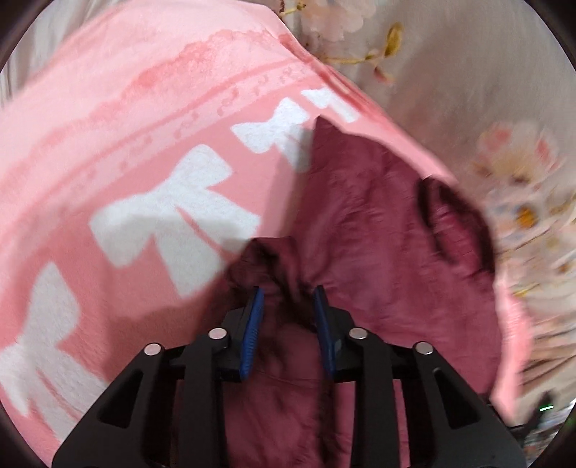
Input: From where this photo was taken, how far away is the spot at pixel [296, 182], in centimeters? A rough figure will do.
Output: 20
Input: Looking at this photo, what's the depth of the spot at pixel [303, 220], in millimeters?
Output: 148
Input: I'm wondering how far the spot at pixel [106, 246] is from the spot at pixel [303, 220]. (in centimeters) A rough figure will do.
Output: 13
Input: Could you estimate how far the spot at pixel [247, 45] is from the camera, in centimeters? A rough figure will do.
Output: 21
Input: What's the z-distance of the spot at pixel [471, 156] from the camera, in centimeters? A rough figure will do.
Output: 29
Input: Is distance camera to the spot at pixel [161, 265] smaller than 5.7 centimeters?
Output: No
